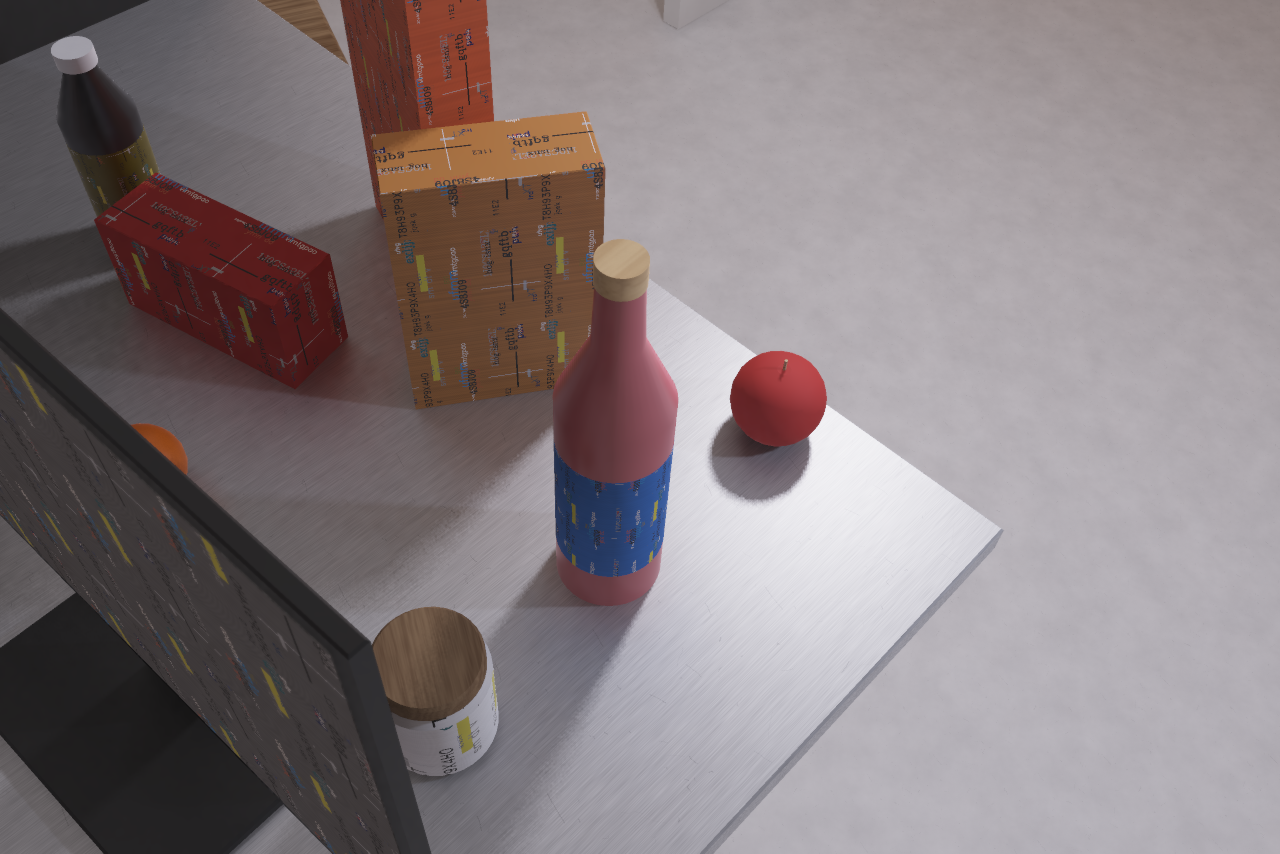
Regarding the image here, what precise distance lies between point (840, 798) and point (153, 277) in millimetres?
1063

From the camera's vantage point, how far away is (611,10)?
260.8cm

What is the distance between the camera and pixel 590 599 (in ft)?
2.734

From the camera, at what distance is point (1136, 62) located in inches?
101.32

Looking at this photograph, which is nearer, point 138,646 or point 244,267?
point 138,646

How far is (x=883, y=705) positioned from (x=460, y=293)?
101.3cm

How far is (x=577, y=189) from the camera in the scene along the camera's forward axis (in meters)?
0.798

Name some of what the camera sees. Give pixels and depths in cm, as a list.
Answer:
- box [225, 278]: 88.5 cm
- jar [438, 689]: 68.9 cm

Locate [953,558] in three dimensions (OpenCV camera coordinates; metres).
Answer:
(0.232, 0.097, 0.873)

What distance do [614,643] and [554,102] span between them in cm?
178.1

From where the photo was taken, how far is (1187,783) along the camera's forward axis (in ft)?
5.133

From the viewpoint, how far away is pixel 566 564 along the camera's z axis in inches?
32.24

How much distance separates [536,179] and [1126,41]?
2274 mm

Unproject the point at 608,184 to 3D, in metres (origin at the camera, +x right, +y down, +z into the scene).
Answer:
(-0.060, -0.461, 2.251)

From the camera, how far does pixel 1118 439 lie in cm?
192.0

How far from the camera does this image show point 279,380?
0.947 m

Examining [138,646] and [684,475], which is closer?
[138,646]

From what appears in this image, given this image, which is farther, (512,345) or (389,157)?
(512,345)
